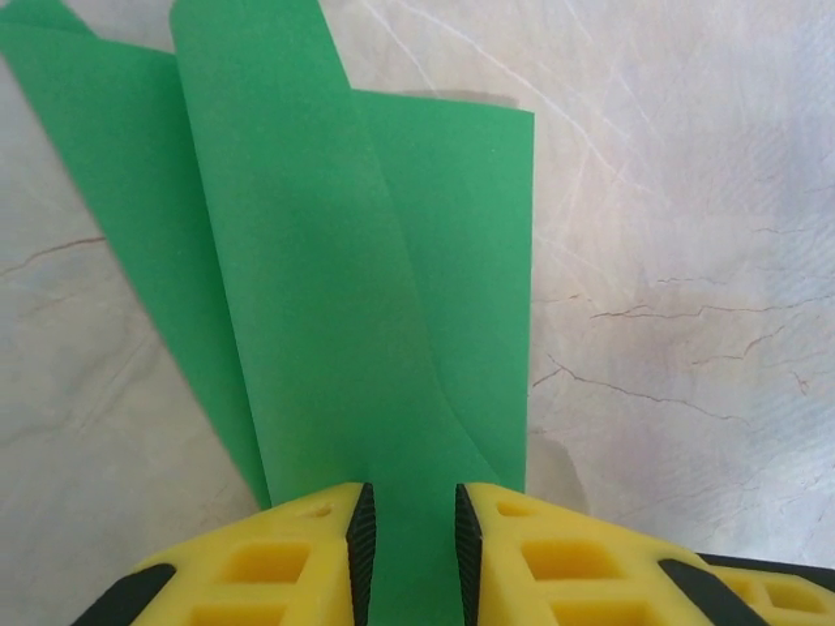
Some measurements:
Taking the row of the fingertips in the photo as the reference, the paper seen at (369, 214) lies above it.
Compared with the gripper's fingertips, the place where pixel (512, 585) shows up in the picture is lower.
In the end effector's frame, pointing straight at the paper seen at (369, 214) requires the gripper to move up.
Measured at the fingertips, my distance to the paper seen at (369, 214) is 53 mm.
